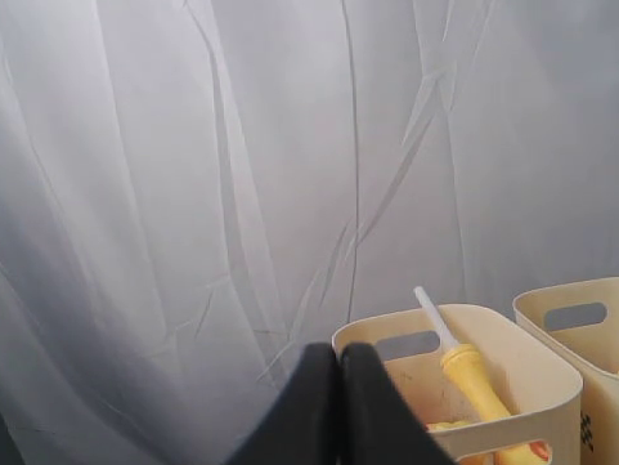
| the surface at column 35, row 128 depth (from camera) (metres) | 0.787 |
| the surface at column 456, row 390 depth value (metres) | 0.717 |
| the surface at column 381, row 320 distance from lens (metres) | 0.701 |
| estimated depth of the surface at column 167, row 208 (metres) | 0.823 |
| the surface at column 276, row 93 ↔ the surface at column 556, row 358 distance (metres) | 0.459 |
| camera-to-surface at column 148, row 320 distance (metres) | 0.870 |
| line length the surface at column 381, row 320 to the surface at column 148, row 320 (metres) | 0.342 |
| range to the surface at column 556, row 358 (metres) | 0.549 |
